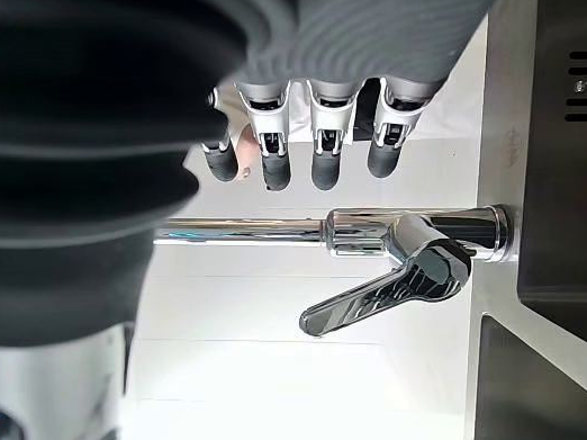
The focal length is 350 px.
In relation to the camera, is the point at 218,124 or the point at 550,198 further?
the point at 550,198

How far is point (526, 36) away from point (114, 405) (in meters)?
0.360

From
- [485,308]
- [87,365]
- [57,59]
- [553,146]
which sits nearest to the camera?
[57,59]

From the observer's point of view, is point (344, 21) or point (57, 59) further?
point (344, 21)

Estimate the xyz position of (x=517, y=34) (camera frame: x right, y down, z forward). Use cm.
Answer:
(18.7, -15.5, 30.0)

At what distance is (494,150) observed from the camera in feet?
1.083

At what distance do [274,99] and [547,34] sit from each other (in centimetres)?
26.4

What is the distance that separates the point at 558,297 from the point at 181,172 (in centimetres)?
32.6

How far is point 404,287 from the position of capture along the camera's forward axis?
255 millimetres

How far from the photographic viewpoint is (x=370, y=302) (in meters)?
0.255

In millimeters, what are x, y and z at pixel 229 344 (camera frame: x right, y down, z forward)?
(-191, 376, 1061)

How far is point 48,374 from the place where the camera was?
6.4cm

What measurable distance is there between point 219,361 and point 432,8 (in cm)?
113.5

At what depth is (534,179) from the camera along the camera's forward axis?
283 millimetres

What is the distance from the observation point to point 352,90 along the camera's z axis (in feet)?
0.406

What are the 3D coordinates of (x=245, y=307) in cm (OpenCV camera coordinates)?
(-14.2, 26.1, 104.7)

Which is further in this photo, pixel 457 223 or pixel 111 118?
pixel 457 223

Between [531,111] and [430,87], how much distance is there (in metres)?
0.225

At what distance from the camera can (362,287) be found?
0.262 metres

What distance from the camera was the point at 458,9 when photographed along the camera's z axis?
67mm

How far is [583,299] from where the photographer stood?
0.274 meters

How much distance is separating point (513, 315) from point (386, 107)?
9.72 inches

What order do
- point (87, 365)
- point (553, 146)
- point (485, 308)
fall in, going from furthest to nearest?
point (485, 308), point (553, 146), point (87, 365)
